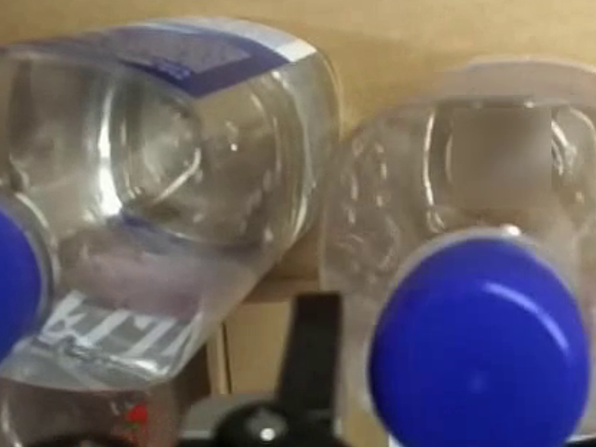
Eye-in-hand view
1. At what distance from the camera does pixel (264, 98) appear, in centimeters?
approx. 23.7 centimeters
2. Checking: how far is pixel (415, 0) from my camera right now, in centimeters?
approx. 30.5 centimeters
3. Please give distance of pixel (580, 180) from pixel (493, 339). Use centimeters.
approx. 4.8 centimeters
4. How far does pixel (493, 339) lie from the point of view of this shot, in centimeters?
approx. 13.4 centimeters
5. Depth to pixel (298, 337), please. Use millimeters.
approx. 143 millimeters
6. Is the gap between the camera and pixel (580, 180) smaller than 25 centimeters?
yes
